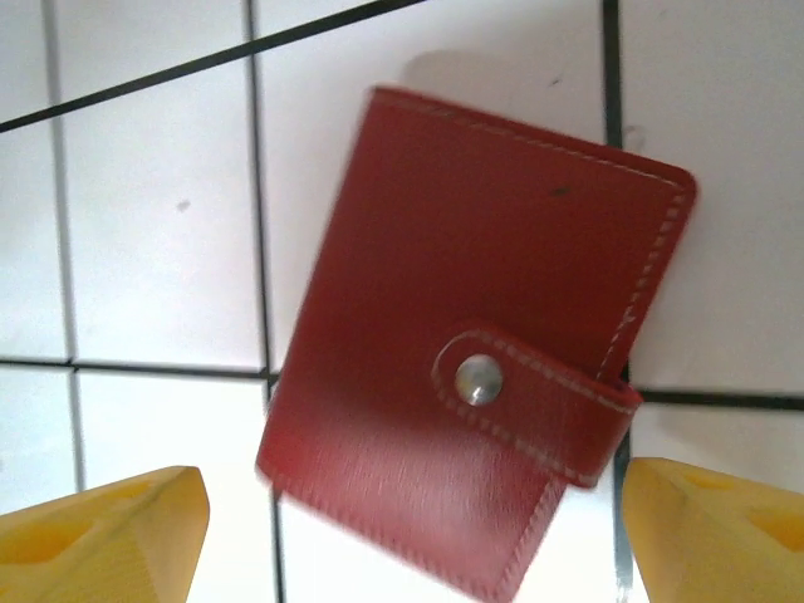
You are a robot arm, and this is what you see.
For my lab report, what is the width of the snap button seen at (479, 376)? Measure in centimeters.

1.1 centimeters

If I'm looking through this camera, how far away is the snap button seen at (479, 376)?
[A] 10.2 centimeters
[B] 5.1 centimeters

[A] 10.2 centimeters

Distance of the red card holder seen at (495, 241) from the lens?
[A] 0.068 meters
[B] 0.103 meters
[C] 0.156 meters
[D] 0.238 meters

[B] 0.103 meters

